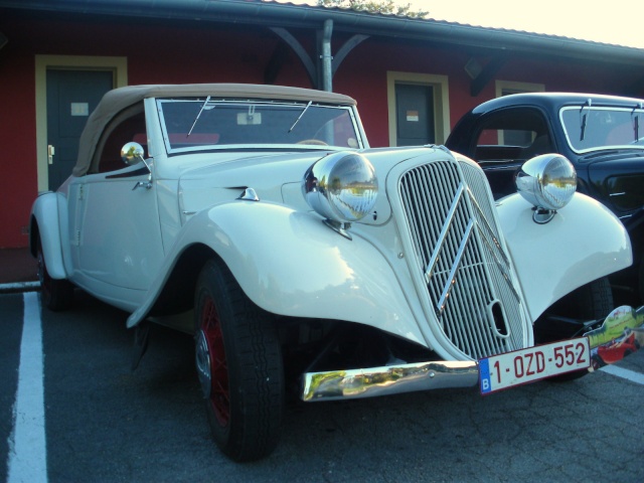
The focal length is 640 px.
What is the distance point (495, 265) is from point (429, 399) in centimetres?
78

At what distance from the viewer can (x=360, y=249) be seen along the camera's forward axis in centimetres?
218

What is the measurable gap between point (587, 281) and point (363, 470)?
3.96 feet

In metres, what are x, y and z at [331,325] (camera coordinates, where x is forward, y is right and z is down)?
(2.33, 0.03, 0.31)

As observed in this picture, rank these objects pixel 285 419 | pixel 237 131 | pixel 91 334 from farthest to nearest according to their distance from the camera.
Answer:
pixel 91 334, pixel 237 131, pixel 285 419

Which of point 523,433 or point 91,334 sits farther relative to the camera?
point 91,334

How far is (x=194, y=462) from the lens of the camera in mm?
2254

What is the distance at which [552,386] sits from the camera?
3.02m

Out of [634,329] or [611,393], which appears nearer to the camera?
[634,329]

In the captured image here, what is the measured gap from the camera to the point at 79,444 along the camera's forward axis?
2.42 m

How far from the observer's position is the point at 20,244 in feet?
24.9

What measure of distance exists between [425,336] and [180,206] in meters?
1.39

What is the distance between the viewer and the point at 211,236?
2203 mm

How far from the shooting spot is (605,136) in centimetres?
468

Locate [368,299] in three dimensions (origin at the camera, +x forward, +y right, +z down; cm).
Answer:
(204, 15, 18)

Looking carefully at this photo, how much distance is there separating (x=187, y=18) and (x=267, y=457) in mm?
5870

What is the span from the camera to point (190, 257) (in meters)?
2.49

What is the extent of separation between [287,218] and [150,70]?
668 cm

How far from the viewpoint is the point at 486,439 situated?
7.93ft

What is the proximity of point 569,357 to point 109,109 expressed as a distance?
296 cm

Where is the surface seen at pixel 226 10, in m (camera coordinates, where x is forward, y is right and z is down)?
(7.00, -1.04, -2.53)

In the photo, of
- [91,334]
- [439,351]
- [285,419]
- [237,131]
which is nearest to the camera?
[439,351]

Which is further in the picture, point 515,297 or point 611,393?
point 611,393
